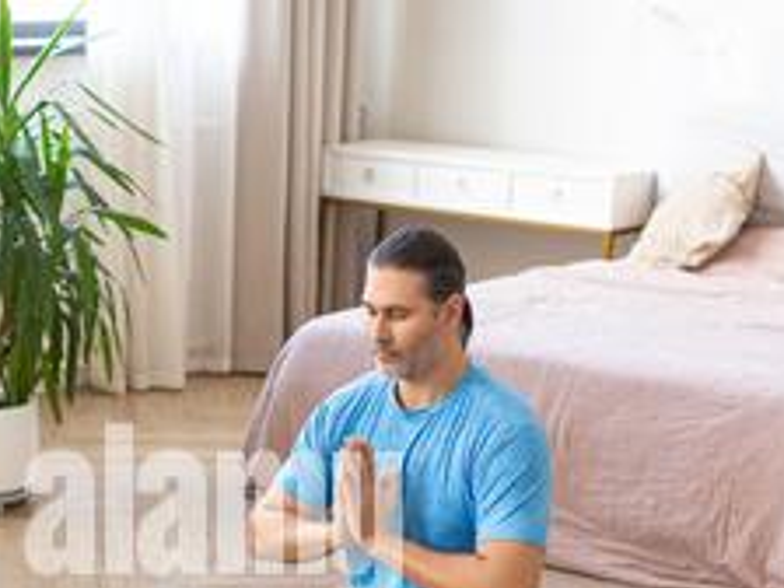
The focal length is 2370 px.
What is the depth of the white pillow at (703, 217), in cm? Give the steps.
Edge pixels: (743, 150), (664, 267)
Real size: about 34.5 cm
Apparent size = sqrt((743 - 664)^2 + (267 - 150)^2) = 141 px
Distance from the camera = focal length * real size / apparent size = 2370 * 34.5 / 141 = 579.9 cm
